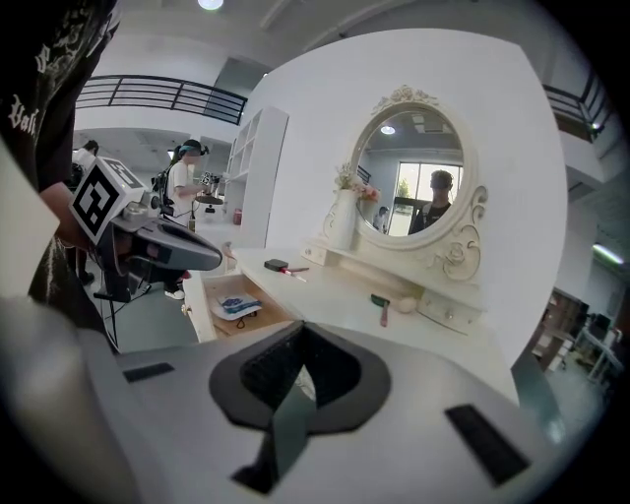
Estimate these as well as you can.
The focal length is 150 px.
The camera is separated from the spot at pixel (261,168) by 113 centimetres.
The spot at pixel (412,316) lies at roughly 33 centimetres from the camera.
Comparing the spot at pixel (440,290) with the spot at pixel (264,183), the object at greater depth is the spot at pixel (264,183).
